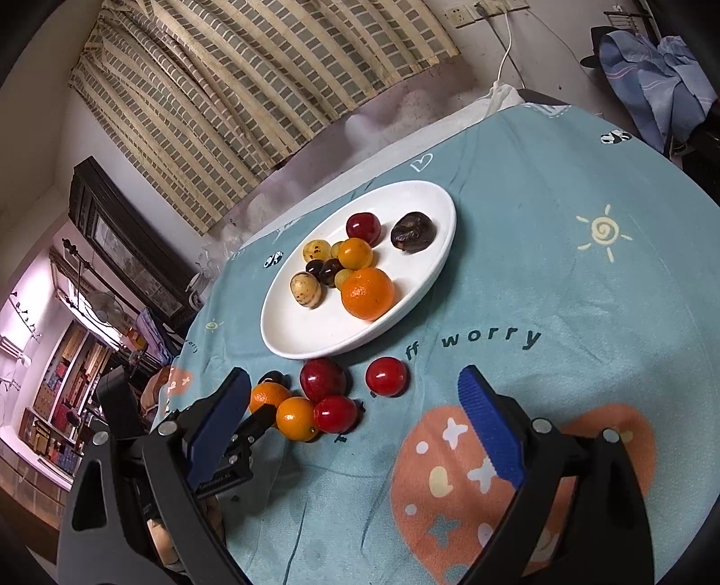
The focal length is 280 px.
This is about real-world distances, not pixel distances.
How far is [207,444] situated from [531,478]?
3.69 inches

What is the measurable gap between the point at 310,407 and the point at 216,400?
13.2 cm

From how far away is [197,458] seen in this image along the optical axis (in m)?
0.062

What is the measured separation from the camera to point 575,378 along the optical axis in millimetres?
108

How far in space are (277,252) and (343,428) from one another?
16.71 inches

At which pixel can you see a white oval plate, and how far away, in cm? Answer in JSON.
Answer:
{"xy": [288, 341], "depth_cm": 28.9}

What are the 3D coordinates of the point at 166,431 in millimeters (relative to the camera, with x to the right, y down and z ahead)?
(-58, 42, 62)

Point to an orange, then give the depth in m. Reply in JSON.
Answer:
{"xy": [367, 293], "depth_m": 0.224}

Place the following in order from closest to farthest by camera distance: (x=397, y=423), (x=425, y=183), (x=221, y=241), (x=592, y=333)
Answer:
(x=592, y=333) < (x=397, y=423) < (x=425, y=183) < (x=221, y=241)

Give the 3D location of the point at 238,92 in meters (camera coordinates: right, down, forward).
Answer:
(-0.402, -0.687, 0.695)

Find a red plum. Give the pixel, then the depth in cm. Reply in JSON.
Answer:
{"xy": [323, 379], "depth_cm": 21.0}

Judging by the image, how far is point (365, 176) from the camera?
1.744ft

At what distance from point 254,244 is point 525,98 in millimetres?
735

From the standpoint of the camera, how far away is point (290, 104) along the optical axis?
77.9 centimetres

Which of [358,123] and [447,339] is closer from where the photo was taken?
[447,339]

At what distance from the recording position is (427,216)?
29.3cm

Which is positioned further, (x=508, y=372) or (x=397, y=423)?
(x=397, y=423)

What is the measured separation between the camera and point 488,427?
80mm

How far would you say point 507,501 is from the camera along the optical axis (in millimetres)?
95

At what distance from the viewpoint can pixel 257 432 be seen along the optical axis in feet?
0.608
